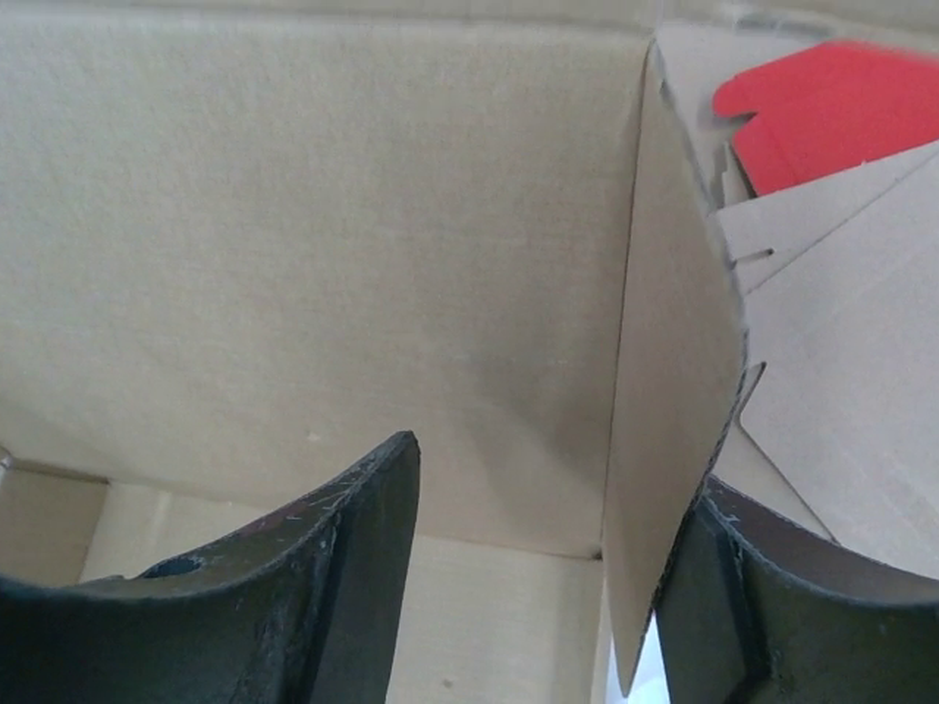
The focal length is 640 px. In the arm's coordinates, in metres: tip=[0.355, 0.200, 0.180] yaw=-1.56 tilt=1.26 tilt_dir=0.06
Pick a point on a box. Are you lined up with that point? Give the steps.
Box: at (322, 226)
Spot straight below the gripper: (565, 508)
Gap right in the picture ≈ -0.042 m
Gap up in the picture ≈ 0.042 m
Picture right, in the arm's axes = (cos(yaw), sin(yaw)) = (cos(-1.56), sin(-1.56)) = (0.011, -1.000)
Picture up, in the arm's axes = (-sin(yaw), cos(yaw)) = (1.000, 0.011)
Move = gap right × picture right + gap up × picture up = -0.042 × (0.011, -1.000) + 0.042 × (1.000, 0.011) = (0.042, 0.042) m
New position = tip + move = (0.355, 0.200) + (0.042, 0.042) = (0.397, 0.242) m
Length of the move = √(0.042² + 0.042²) = 0.059 m
Lined up (within 0.02 m)? 0.059 ≥ 0.02, so no
